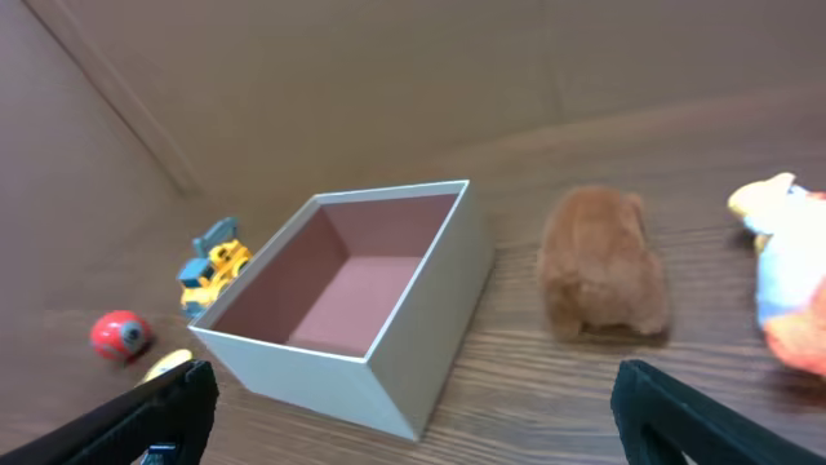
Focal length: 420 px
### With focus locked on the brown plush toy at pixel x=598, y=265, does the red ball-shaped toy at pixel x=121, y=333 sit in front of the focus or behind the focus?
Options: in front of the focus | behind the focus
behind the focus

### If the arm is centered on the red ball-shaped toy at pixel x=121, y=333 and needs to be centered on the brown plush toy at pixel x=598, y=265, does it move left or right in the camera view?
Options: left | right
right

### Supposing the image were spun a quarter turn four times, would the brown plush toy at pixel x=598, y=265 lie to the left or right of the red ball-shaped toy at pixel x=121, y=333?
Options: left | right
right

